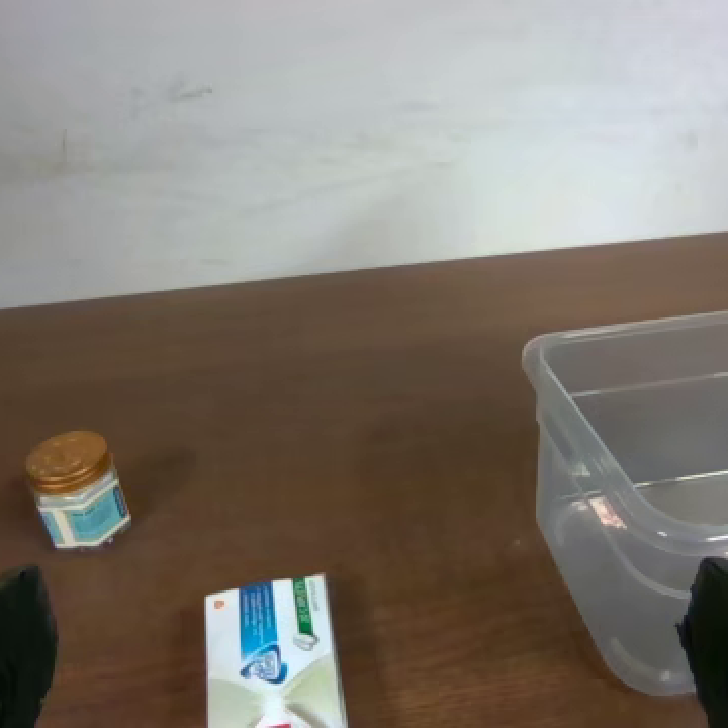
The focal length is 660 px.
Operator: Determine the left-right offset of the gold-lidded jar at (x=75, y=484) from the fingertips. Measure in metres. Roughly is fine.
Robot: left: 0.14 metres
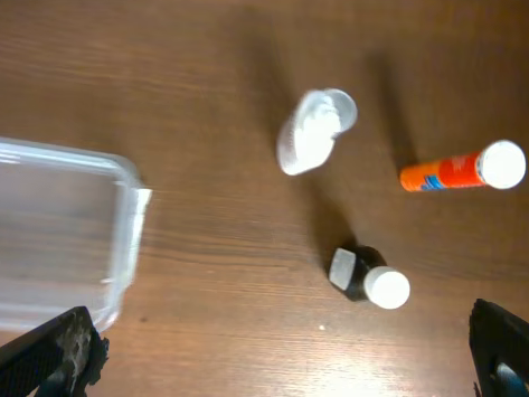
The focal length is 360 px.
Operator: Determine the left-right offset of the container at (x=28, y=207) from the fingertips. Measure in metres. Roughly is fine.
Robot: left: 0.23 metres
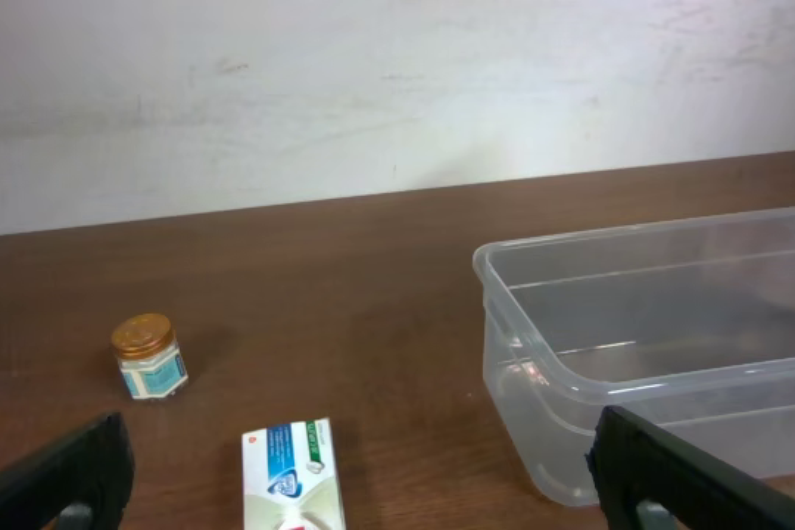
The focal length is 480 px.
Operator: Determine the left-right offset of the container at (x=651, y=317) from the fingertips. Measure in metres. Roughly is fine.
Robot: right: 0.21 metres
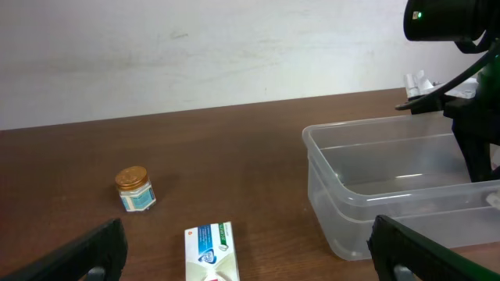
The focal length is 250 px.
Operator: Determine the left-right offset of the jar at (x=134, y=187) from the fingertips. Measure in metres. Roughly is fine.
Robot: left: 0.15 metres
